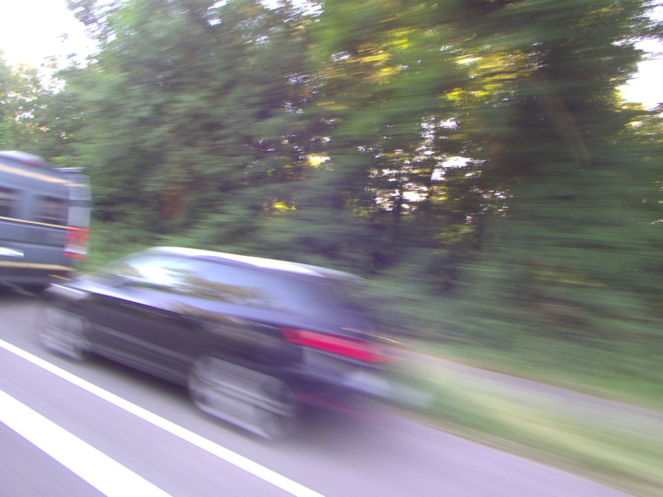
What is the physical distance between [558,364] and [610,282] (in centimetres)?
239

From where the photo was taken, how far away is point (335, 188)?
13826 mm

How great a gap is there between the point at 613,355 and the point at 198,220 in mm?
13724

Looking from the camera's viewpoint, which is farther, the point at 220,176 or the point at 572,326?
the point at 220,176

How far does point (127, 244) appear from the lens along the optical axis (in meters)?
15.9

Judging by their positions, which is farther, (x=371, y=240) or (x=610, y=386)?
(x=371, y=240)

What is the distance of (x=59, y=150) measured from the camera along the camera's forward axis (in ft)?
72.6

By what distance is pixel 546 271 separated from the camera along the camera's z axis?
9.04 metres

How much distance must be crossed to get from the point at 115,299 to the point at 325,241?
822 centimetres

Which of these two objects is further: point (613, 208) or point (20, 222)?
point (613, 208)

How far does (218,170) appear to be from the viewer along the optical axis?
15.5m

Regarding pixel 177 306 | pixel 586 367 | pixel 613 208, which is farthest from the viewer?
pixel 613 208

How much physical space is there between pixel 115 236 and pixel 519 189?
48.4 feet

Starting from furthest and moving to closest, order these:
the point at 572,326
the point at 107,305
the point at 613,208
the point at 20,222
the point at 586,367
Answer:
the point at 572,326 → the point at 613,208 → the point at 586,367 → the point at 20,222 → the point at 107,305

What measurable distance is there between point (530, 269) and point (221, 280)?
25.8ft

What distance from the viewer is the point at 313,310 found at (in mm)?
3371

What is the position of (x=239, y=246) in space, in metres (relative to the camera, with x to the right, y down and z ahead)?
(-3.06, -0.06, 13.51)

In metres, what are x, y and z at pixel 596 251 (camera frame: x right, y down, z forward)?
(5.37, 0.07, 8.40)

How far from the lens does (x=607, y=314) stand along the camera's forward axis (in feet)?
28.1

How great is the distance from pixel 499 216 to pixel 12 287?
10614mm

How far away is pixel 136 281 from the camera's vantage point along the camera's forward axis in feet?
14.0

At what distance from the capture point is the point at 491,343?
29.0 feet

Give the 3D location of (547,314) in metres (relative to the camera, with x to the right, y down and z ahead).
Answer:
(4.81, 1.41, 9.18)
